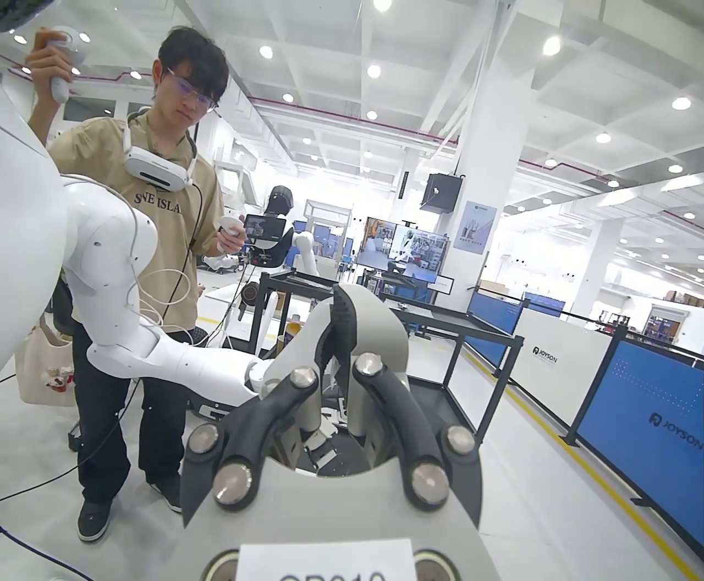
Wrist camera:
> How far from the camera would you say the spot at (230, 239) is? No need to be exact.
approx. 80 centimetres
> In terms of depth, which comes first from the camera: the spot at (527, 415) or the spot at (367, 22)?
the spot at (527, 415)
> distance from the spot at (230, 239) to the spot at (495, 510)? No need to be exact.
approx. 191 centimetres
> Which of the spot at (495, 510) and the spot at (430, 117) is the camera farther from?
the spot at (430, 117)
